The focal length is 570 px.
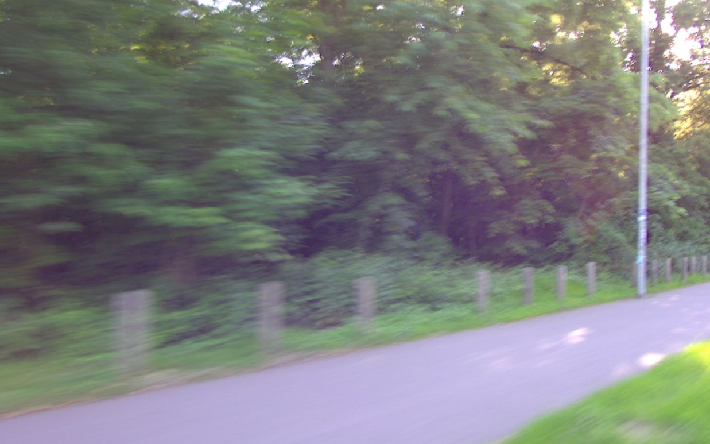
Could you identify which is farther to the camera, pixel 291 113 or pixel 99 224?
pixel 291 113

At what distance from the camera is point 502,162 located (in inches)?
649

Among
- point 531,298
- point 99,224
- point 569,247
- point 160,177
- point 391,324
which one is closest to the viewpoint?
point 160,177

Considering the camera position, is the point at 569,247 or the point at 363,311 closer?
the point at 363,311

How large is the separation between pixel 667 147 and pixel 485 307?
1937 cm

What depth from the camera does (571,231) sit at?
1819cm

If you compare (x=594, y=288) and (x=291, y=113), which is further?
(x=594, y=288)

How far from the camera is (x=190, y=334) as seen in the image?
308 inches

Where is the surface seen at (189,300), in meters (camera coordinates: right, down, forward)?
(-2.39, 1.09, 8.23)

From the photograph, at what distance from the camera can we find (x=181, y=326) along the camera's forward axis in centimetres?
741

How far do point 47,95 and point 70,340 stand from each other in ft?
10.7

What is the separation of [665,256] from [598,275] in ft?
18.5

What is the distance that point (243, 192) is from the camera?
8.18 m

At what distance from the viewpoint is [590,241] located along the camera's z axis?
18.1m

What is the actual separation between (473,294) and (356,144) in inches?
147

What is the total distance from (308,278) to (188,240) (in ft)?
6.37

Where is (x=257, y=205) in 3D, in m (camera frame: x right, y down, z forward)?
(-1.33, -0.21, 7.80)

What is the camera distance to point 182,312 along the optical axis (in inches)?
311

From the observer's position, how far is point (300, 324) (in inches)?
348

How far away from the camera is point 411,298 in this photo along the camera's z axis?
10517 millimetres

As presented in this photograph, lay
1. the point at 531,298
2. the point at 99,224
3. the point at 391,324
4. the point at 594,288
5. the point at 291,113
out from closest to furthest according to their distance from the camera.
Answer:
the point at 99,224, the point at 391,324, the point at 291,113, the point at 531,298, the point at 594,288

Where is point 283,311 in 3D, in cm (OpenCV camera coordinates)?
(-106, 128, 844)

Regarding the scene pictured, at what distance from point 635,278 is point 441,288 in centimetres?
790
